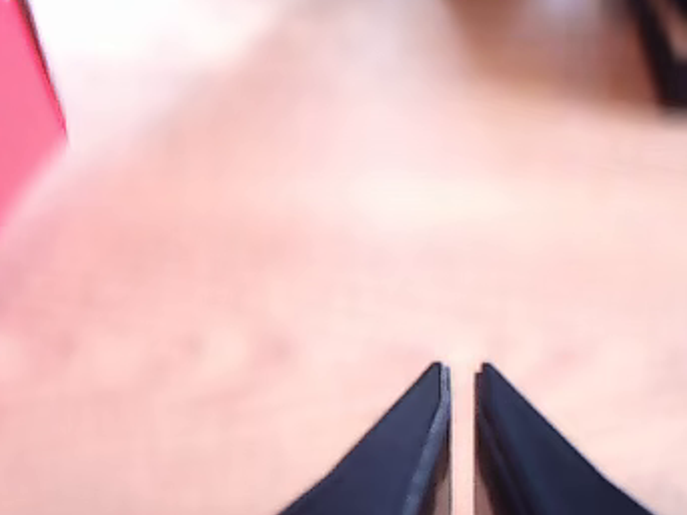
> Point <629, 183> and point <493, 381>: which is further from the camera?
Point <629, 183>.
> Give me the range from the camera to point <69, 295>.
About 0.298 metres.
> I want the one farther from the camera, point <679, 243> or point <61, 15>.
Point <61, 15>.
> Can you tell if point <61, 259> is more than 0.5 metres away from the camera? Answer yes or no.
No.
